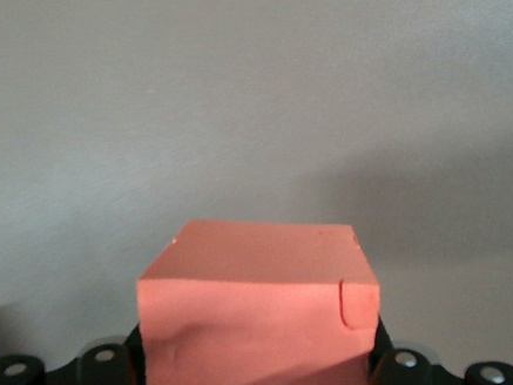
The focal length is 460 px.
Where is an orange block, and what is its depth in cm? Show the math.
Location: (258, 311)
Edge pixels: (140, 326), (376, 326)
Apparent size = 376 - 140 = 236 px
Real size: about 6.0 cm
Distance = focal length * real size / apparent size = 460 * 6.0 / 236 = 11.7 cm
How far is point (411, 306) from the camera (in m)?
0.260
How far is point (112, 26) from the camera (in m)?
0.261
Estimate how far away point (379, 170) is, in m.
0.255
